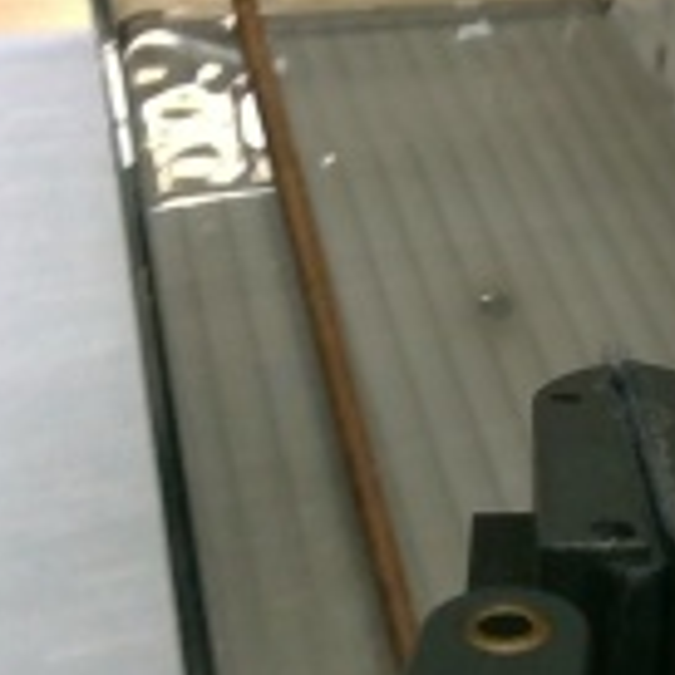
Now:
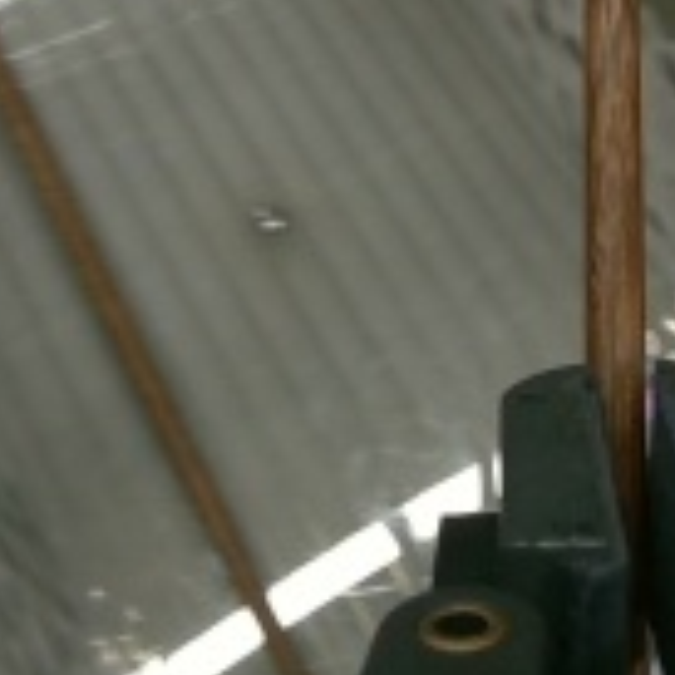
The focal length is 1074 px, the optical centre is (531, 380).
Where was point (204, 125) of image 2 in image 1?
[451, 216]
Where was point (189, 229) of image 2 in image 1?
[417, 294]
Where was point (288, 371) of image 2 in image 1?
[484, 439]
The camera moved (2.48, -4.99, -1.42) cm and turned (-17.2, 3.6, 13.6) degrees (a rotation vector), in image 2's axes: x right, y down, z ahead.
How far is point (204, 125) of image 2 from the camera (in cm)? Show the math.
Same point in image 1: (451, 216)
Lens distortion: small
Corrected for the turn = (451, 216) rotated by (17.2, -3.6, -13.6) degrees = (291, -105)
Disparity in y = -105 - 125 = -230 px
Pixels from centre = -105 - 380 = -485 px
Depth = (focal length * move down - pixels from centre * move ahead) / disparity = (1074 * (-4.99) - (-485) * (-1.42)) / (-230) = (-5359.26 - 688.7) / (-230) = -6047.96 / (-230) = 26.3 cm
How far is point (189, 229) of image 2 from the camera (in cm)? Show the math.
Same point in image 1: (417, 294)
Lens distortion: small
Corrected for the turn = (417, 294) rotated by (17.2, -3.6, -13.6) degrees = (279, -7)
Disparity in y = -7 - 229 = -236 px
Pixels from centre = -7 - 380 = -387 px
Depth = (focal length * move down - pixels from centre * move ahead) / disparity = (1074 * (-4.99) - (-387) * (-1.42)) / (-236) = (-5359.26 - 549.54) / (-236) = -5908.8 / (-236) = 25.0 cm
